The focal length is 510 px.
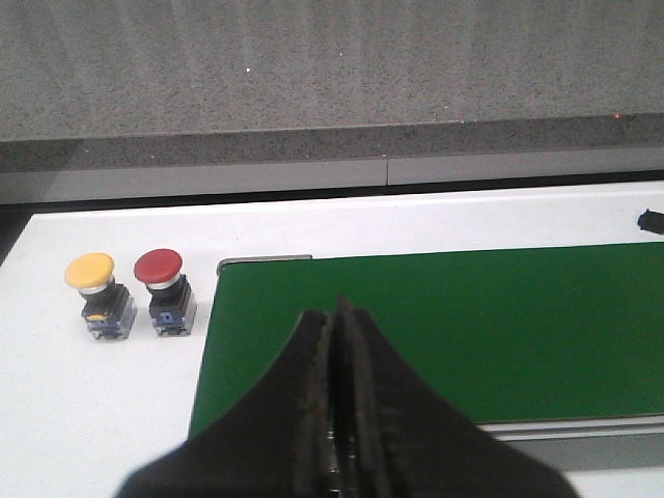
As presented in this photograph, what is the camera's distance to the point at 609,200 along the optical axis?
0.578 m

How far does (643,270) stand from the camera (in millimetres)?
402

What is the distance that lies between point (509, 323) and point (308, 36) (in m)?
0.524

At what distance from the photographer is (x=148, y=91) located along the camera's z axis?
0.612 meters

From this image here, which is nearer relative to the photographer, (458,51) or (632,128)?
(632,128)

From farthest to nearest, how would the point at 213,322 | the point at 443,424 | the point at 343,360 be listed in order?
1. the point at 213,322
2. the point at 343,360
3. the point at 443,424

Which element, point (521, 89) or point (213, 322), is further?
point (521, 89)

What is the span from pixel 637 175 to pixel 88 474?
24.95 inches

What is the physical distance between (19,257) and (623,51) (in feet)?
2.473

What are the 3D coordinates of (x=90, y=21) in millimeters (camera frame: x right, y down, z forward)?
(-375, -317, 794)

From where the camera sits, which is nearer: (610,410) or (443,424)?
(443,424)

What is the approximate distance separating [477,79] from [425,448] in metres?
0.599

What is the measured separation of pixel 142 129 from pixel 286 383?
517 millimetres

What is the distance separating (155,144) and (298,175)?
158mm

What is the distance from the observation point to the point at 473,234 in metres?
0.544

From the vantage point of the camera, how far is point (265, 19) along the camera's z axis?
786 millimetres

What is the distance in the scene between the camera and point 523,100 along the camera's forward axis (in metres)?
0.563

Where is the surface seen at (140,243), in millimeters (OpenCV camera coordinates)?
(-208, 19, 553)

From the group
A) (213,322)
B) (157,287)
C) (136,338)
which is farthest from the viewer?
(136,338)

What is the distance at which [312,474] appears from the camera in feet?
0.218

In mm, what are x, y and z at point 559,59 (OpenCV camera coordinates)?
(283, -208, 640)

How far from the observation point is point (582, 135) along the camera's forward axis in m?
0.549

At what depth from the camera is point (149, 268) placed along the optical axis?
1.365 feet
